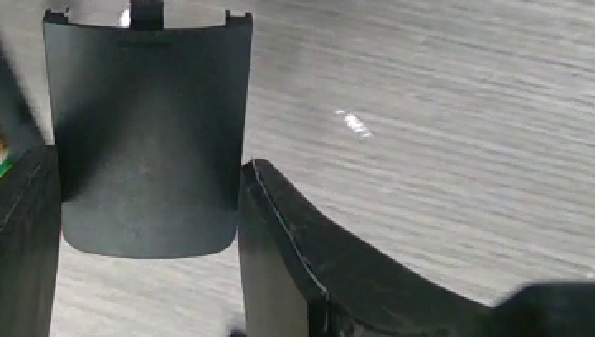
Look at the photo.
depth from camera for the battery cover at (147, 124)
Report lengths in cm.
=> 13.3 cm
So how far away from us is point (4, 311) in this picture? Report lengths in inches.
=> 3.2 in
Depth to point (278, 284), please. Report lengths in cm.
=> 9.1 cm
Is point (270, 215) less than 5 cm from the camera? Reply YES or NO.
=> NO
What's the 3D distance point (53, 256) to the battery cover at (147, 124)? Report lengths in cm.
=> 3.0 cm
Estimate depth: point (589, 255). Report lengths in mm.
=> 204 mm
